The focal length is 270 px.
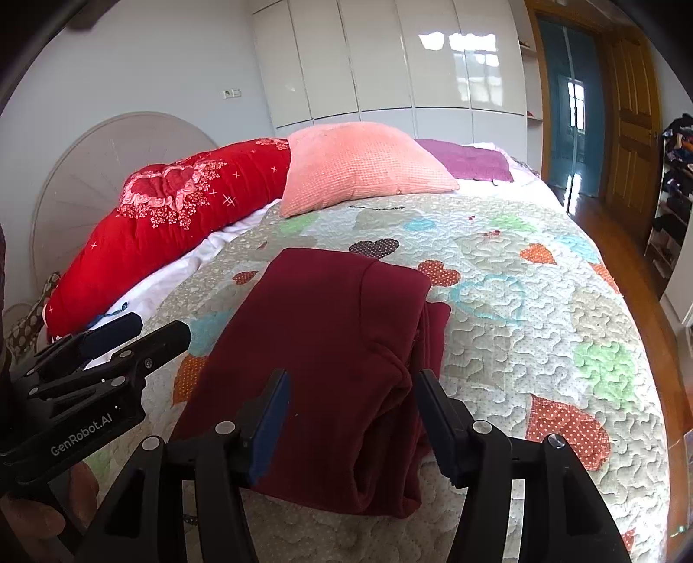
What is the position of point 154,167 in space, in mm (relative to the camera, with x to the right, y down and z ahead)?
(-629, -455, 607)

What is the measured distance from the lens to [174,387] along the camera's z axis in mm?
252

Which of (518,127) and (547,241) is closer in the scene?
(547,241)

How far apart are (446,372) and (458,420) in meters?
0.158

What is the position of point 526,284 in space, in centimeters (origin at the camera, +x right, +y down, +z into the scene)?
(22.7, -2.9, 28.4)

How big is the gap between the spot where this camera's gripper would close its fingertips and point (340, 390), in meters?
0.034

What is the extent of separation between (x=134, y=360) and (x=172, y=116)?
1.849 meters

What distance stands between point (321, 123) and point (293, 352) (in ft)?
7.480

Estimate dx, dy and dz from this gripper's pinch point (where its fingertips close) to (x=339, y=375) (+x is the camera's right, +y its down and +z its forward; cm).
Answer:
(-0.7, 0.8, 4.1)

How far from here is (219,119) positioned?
4.699 feet

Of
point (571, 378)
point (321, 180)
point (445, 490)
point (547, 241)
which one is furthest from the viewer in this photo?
point (321, 180)

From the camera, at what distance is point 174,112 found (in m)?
1.077

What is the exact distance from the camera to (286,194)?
1.810ft

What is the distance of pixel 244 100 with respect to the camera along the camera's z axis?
156.9 centimetres

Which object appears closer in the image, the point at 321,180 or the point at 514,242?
the point at 514,242

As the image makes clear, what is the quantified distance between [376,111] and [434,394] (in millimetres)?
2160

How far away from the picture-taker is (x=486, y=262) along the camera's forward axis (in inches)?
13.14

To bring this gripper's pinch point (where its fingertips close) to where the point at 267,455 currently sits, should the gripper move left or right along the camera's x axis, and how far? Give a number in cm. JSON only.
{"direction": "left", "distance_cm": 2.8}

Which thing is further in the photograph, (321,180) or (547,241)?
(321,180)

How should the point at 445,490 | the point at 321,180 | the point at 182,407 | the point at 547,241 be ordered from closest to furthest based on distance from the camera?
the point at 445,490 → the point at 182,407 → the point at 547,241 → the point at 321,180

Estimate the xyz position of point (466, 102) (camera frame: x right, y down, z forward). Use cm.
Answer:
(84.0, -145.5, 133.6)

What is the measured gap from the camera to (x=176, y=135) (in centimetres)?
115.3

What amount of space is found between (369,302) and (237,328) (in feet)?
0.399

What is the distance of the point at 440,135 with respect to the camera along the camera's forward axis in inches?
62.54

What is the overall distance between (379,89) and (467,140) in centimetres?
75.8

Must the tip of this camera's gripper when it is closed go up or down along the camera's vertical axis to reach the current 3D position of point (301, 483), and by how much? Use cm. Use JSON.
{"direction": "down", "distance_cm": 5.9}

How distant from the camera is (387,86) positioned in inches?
56.81
